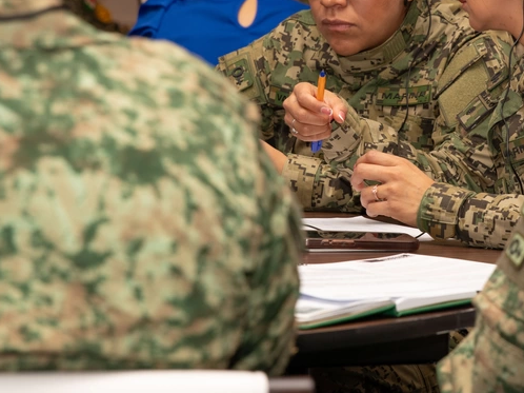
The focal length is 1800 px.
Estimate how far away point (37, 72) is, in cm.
173.4
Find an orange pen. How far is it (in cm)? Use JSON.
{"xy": [320, 98], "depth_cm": 275.5}
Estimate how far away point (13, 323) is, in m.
1.707
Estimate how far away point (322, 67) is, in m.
3.105
